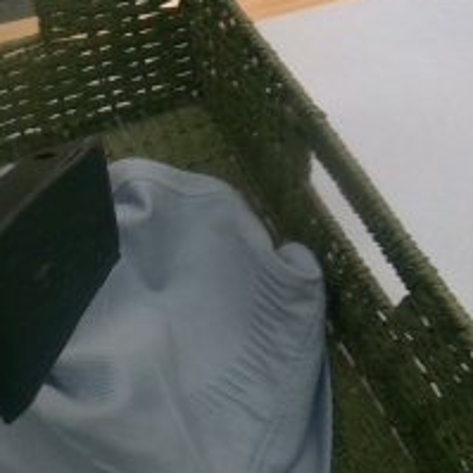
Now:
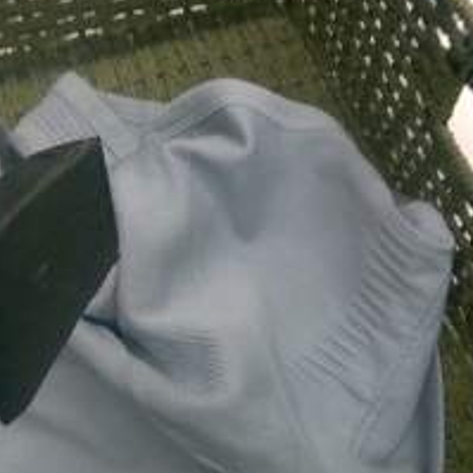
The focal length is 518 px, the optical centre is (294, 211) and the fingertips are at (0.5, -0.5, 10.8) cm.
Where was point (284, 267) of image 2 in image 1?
[189, 310]
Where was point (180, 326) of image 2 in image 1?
[84, 355]
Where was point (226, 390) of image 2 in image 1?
[117, 402]
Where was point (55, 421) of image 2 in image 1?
out of view
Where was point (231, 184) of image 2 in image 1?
[136, 242]
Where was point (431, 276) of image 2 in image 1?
[305, 304]
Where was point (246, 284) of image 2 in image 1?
[151, 324]
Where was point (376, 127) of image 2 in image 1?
[270, 188]
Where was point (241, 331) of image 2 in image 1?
[136, 357]
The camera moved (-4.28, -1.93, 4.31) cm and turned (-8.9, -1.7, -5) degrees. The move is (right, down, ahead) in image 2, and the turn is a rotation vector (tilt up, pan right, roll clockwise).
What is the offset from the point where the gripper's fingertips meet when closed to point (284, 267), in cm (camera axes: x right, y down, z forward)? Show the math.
Match in image 1: (189, 310)
Lens distortion: small
Without the rotation = (189, 310) rotated by (8.9, 1.7, 5) degrees = (202, 220)
Disparity in x = 202 − 284 = -82 px
Pixels from centre = 202 − 294 = -92 px
Depth = (focal length × move right − pixels from centre × move ahead) ÷ disparity = (518 × (-4.28) − (-92) × 4.31) ÷ (-82) = (-2217.04 − (-396.52)) ÷ (-82) = -1820.52 ÷ (-82) = 22.2 cm
Right of the camera = (x − centre x) × depth ÷ focal length = (284 − 294) × 22.2 ÷ 518 = -0.4 cm
Down from the camera = (y − centre y) × depth ÷ focal length = (267 − 211) × 22.2 ÷ 518 = 2.4 cm
Offset = (right, down, depth) − fingertips = (-0.4, 2.4, 22.2) − (0.5, -0.5, 10.8) = (-0.9, 2.9, 11.4) cm
Between the fingers? no
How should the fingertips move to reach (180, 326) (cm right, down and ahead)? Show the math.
Match in image 1: (84, 355)
Lens distortion: small
Without the rotation = (84, 355) rotated by (8.9, 1.7, 5) degrees = (99, 253)
Disparity in x = 99 − 180 = -81 px
Pixels from centre = 99 − 294 = -195 px
Depth = (focal length × move right − pixels from centre × move ahead) ÷ disparity = (518 × (-4.28) − (-195) × 4.31) ÷ (-81) = (-2217.04 − (-840.45)) ÷ (-81) = -1376.59 ÷ (-81) = 17.0 cm
Right of the camera = (x − centre x) × depth ÷ focal length = (180 − 294) × 17.0 ÷ 518 = -3.7 cm
Down from the camera = (y − centre y) × depth ÷ focal length = (326 − 211) × 17.0 ÷ 518 = 3.8 cm
Offset = (right, down, depth) − fingertips = (-3.7, 3.8, 17.0) − (0.5, -0.5, 10.8) = (-4.2, 4.3, 6.2) cm
Between the fingers? no
